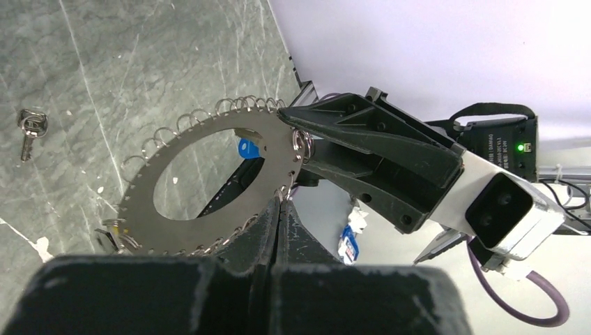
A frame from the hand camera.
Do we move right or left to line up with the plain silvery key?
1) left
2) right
1)
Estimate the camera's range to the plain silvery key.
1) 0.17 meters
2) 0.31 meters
2)
